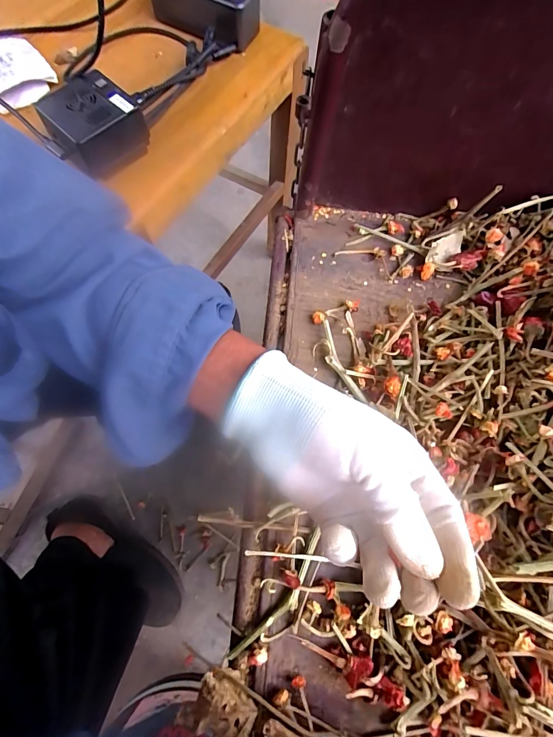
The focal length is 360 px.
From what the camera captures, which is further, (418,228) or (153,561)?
(153,561)

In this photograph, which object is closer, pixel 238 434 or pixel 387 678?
pixel 238 434

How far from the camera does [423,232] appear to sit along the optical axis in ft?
1.243

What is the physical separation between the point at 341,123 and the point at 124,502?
0.679m

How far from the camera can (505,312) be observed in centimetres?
33.7

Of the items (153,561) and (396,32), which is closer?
(396,32)

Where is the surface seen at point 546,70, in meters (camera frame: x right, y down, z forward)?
(0.186, -0.205, 0.250)

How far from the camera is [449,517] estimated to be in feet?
0.632

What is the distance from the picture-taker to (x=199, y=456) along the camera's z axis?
0.688 meters

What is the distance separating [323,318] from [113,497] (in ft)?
1.859

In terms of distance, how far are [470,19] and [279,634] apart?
42.6cm

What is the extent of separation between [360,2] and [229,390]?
24.3 centimetres

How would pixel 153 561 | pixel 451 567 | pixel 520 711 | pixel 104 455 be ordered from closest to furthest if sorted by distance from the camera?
pixel 451 567
pixel 520 711
pixel 153 561
pixel 104 455

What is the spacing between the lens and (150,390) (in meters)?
0.250

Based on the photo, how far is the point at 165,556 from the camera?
25.66 inches

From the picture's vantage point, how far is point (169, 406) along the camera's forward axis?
26.0cm

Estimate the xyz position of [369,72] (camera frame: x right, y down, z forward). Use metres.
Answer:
(0.067, -0.215, 0.262)

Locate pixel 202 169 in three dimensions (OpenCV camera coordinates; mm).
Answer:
(-85, -228, 415)

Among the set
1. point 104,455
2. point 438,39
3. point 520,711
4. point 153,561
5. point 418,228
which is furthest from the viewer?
point 104,455

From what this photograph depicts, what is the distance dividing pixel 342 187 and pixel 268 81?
18.8 cm

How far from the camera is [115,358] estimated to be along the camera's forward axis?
0.245m

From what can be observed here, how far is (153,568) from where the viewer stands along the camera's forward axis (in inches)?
24.55

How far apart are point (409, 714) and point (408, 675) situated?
2.0 centimetres
